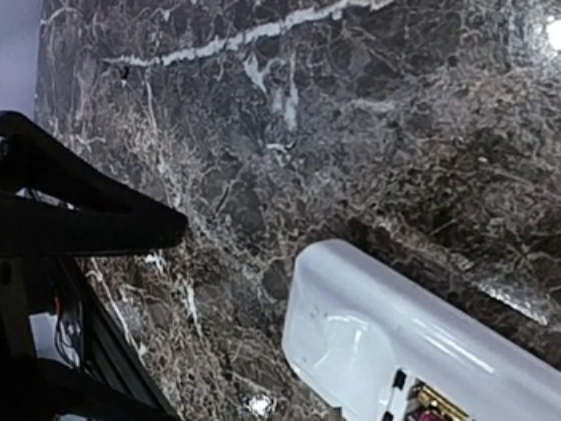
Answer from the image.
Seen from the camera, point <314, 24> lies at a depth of eighteen centimetres.
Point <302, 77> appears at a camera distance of nineteen centimetres.
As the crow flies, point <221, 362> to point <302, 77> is fourteen centimetres.
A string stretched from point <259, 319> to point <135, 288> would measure fifteen centimetres.
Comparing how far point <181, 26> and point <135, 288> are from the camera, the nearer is point <181, 26>.
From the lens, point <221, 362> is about twenty-five centimetres away.
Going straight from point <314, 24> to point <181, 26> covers eleven centimetres.
